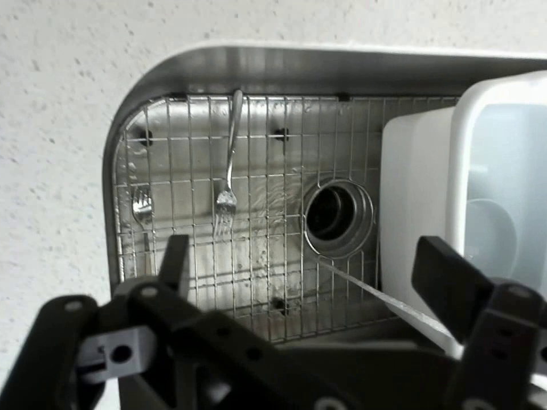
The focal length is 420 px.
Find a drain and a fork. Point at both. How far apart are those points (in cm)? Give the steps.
Drain: pixel (339, 209), depth ≈ 66.1 cm
Fork: pixel (225, 204), depth ≈ 54.9 cm
Offset across the image ≈ 18.1 cm
Depth offset = 66.1 − 54.9 = 11.2 cm
Distance = √(offset across the image² + depth offset²) = √(18.1² + 11.2²) = 21.3 cm
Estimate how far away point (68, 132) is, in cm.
27.8
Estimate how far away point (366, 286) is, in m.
0.589
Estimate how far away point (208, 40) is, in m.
0.299
